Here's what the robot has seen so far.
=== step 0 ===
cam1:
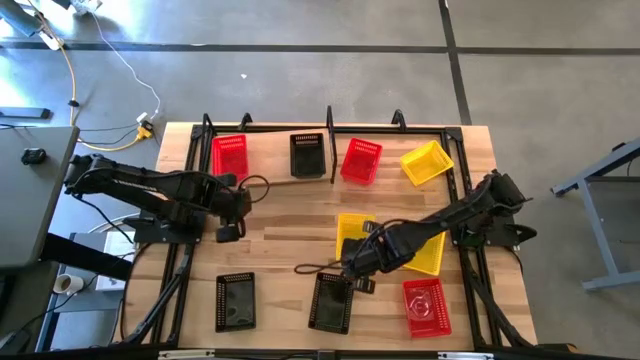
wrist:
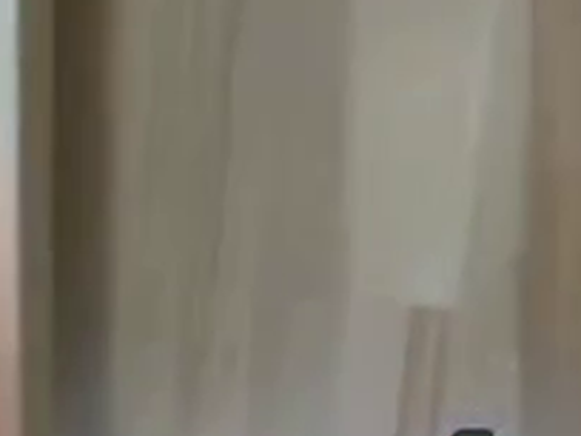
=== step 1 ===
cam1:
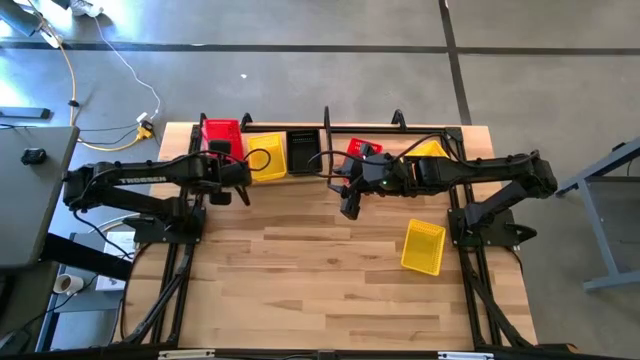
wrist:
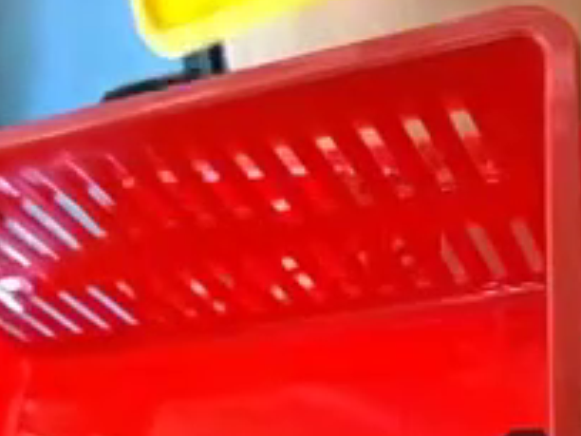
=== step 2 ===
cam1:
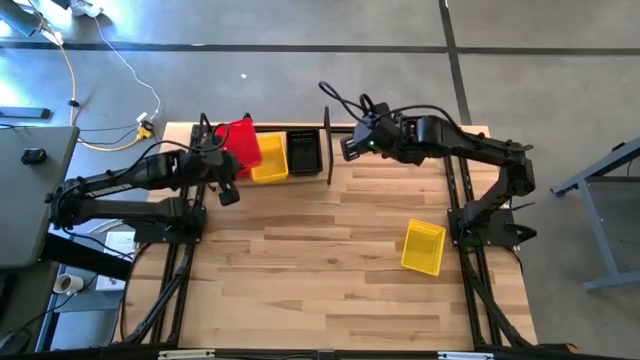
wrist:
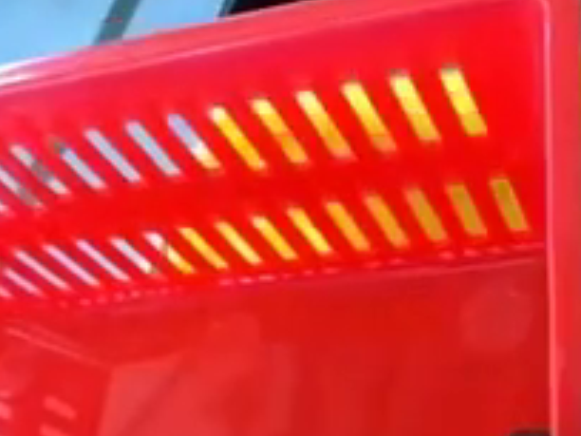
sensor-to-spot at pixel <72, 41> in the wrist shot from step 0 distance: 26.9 centimeters
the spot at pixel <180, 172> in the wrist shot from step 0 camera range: 25.8 centimeters
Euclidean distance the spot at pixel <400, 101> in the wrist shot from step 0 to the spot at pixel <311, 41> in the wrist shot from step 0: 2.8 centimeters
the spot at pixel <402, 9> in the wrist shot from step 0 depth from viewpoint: 23.7 centimeters
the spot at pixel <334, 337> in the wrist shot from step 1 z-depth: 19.4 centimeters
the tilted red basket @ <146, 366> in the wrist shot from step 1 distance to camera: 21.5 centimeters
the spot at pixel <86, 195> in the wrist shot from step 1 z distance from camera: 18.0 centimeters
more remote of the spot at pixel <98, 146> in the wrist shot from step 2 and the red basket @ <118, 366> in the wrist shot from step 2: The red basket @ <118, 366> in the wrist shot from step 2
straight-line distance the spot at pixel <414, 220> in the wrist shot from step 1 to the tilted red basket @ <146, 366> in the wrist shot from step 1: 7.9 centimeters
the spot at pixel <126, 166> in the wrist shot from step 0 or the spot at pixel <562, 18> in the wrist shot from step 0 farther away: The spot at pixel <126, 166> in the wrist shot from step 0
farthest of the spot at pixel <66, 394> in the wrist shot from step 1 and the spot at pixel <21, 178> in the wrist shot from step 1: The spot at pixel <66, 394> in the wrist shot from step 1
